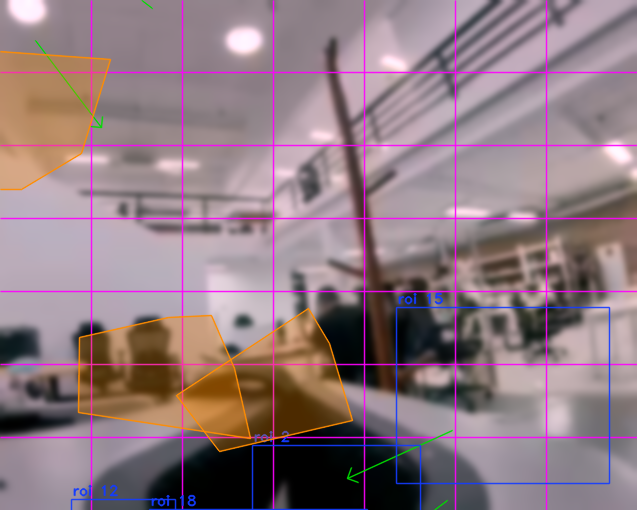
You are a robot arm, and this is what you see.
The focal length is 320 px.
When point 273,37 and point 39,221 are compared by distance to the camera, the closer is point 39,221.
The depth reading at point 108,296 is 4.3 m.
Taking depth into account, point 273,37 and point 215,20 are 1.1 m apart.
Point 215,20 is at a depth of 4.8 m.
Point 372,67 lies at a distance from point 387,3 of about 1.6 m.
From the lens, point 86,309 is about 4.1 m away.
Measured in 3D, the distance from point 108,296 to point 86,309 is 0.4 m.
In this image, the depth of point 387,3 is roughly 4.0 m.
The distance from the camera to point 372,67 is 5.6 m.
